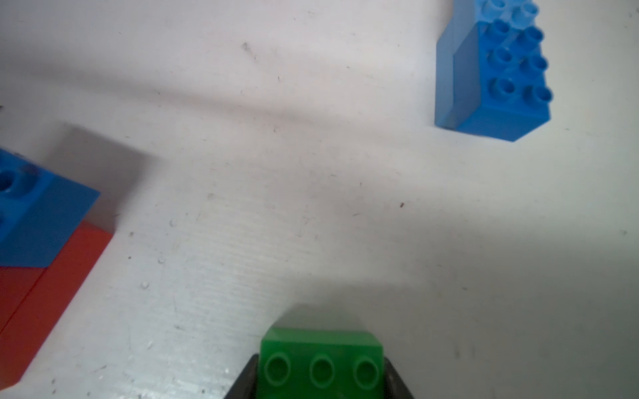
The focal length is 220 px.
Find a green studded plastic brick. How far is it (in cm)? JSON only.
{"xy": [349, 374], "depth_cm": 7.2}
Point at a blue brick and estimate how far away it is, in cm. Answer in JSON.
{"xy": [502, 96], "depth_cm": 9.0}
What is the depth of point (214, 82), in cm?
11.2
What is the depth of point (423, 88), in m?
0.118
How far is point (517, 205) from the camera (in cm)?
11.2
